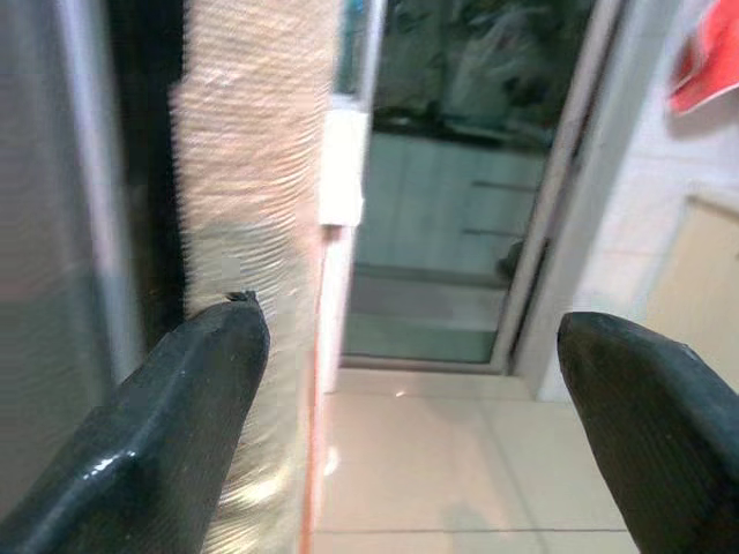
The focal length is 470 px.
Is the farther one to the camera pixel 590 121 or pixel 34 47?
pixel 590 121

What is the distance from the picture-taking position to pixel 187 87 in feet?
0.27

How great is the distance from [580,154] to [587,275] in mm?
297

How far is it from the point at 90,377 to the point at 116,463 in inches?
2.37

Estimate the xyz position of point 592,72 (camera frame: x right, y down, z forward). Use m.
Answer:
(0.501, -0.467, 1.061)

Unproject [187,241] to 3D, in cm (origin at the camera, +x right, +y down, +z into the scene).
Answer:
(-3.7, -0.7, 9.4)

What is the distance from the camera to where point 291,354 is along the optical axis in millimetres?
121

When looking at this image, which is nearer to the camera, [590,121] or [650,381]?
[650,381]

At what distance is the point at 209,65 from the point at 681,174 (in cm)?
118.4

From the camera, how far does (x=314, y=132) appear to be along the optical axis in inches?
4.06

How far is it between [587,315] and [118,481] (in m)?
0.09

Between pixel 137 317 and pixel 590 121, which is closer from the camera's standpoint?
pixel 137 317

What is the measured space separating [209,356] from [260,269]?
3.1 cm

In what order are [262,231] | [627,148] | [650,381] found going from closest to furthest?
[650,381]
[262,231]
[627,148]

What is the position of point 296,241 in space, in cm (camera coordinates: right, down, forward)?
(-1.8, -0.8, 10.9)

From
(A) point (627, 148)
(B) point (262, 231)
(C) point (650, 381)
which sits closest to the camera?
(C) point (650, 381)

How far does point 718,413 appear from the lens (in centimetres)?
6.1

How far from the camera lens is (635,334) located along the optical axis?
81 mm

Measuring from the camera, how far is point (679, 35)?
90.1cm

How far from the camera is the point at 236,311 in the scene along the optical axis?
0.306ft

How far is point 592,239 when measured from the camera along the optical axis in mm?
1097

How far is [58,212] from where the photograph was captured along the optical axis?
90 millimetres

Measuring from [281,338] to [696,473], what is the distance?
3.36 inches
